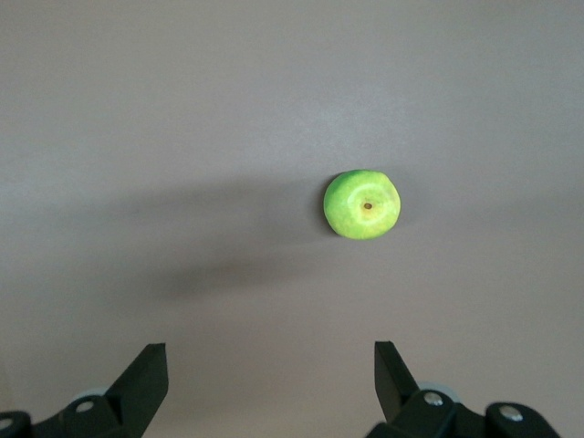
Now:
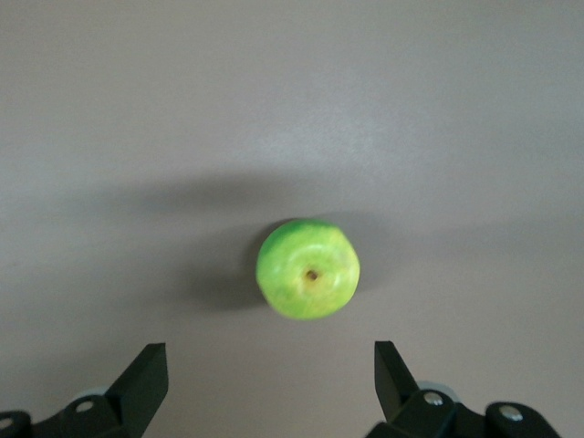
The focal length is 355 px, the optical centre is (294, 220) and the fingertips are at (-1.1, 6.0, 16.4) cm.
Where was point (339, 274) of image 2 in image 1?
[387, 204]
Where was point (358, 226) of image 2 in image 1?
[394, 177]
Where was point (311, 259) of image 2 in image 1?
[368, 193]
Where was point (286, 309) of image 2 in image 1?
[349, 231]
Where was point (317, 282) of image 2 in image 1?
[372, 210]
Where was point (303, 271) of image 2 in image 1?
[362, 202]
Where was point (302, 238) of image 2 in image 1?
[361, 178]
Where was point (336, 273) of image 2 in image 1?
[385, 203]
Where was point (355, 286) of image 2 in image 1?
[397, 216]
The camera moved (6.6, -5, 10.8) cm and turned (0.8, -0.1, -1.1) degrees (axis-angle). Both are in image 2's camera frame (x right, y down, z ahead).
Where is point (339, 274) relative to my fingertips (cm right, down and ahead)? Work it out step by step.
In image 1: (387, 204)
Lens distortion: small
With the camera's turn undone = (387, 204) rotated by (-0.8, 0.1, 1.1) degrees = (388, 211)
Parallax in y = 211 - 274 = -63 px
Pixels from centre = 211 - 220 = -9 px
Depth = (focal length * move down - pixels from centre * move ahead) / parallax = (355 * (-5) - (-9) * 10.8) / (-63) = (-1775 - (-97.2)) / (-63) = -1677.8 / (-63) = 26.6 cm
Right of the camera = (x - centre x) * depth / focal length = (339 - 294) * 26.6 / 355 = 3.4 cm
Down from the camera = (y - centre y) * depth / focal length = (274 - 220) * 26.6 / 355 = 4.0 cm
From the fingertips = (right, down, depth) - fingertips = (3.4, 4.0, 26.6) - (-1.1, 6.0, 16.4) = (4.5, -2.0, 10.2) cm
Between the fingers? no
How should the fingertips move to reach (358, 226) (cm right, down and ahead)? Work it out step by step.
In image 1: (394, 177)
Lens distortion: small
With the camera's turn undone = (394, 177) rotated by (-0.8, 0.1, 1.1) degrees = (395, 184)
Parallax in y = 184 - 226 = -42 px
Pixels from centre = 184 - 220 = -36 px
Depth = (focal length * move down - pixels from centre * move ahead) / parallax = (355 * (-5) - (-36) * 10.8) / (-42) = (-1775 - (-388.8)) / (-42) = -1386.2 / (-42) = 33.0 cm
Right of the camera = (x - centre x) * depth / focal length = (358 - 294) * 33.0 / 355 = 5.9 cm
Down from the camera = (y - centre y) * depth / focal length = (226 - 220) * 33.0 / 355 = 0.6 cm
From the fingertips = (right, down, depth) - fingertips = (5.9, 0.6, 33.0) - (-1.1, 6.0, 16.4) = (7.0, -5.4, 16.6) cm
Between the fingers? no
